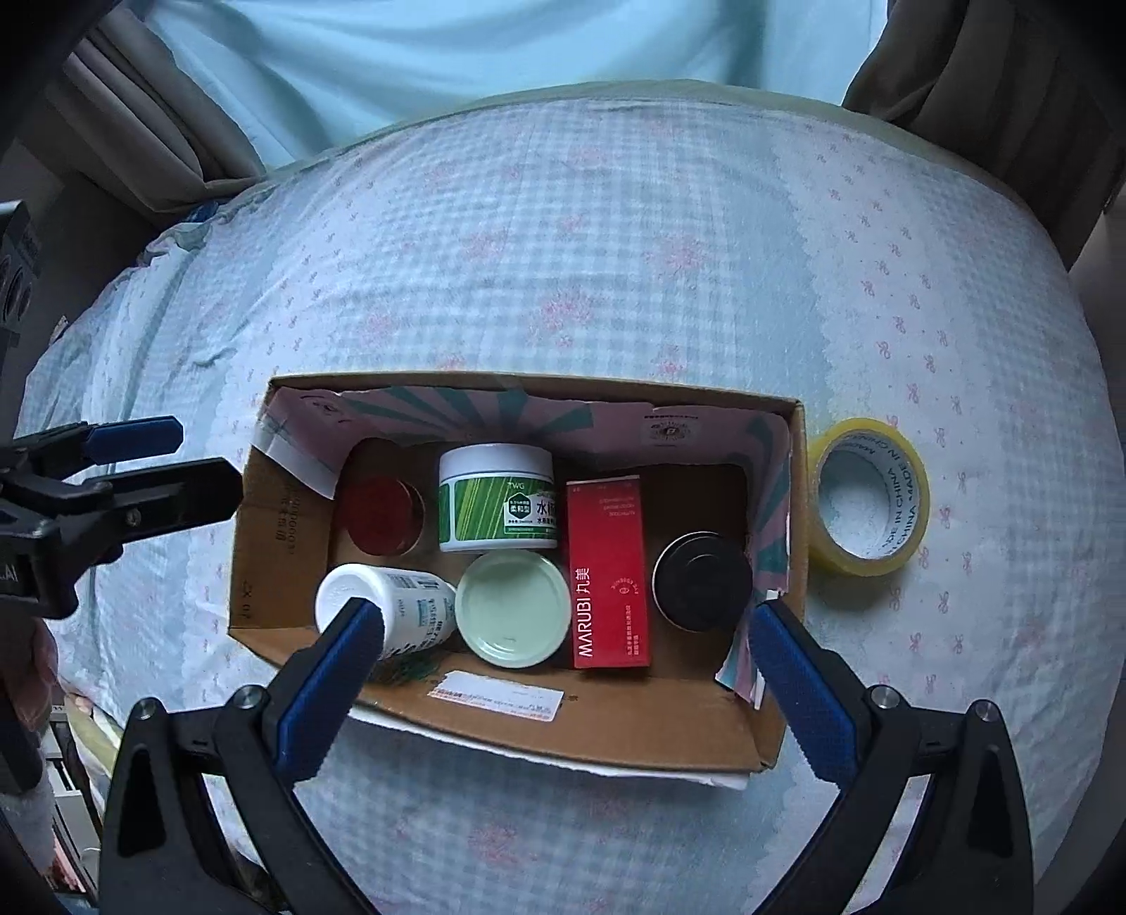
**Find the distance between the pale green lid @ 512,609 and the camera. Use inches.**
Its depth is about 9.3 inches.

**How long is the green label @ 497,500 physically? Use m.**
It comes to about 0.056 meters.

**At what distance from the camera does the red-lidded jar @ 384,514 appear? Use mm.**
Approximately 260 millimeters.

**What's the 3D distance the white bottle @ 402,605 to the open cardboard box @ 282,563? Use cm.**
Best guess: 13.3 centimeters.

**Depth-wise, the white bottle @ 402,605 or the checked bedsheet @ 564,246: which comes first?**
Closer: the white bottle

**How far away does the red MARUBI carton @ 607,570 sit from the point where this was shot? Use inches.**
Somewhere near 9.0 inches.

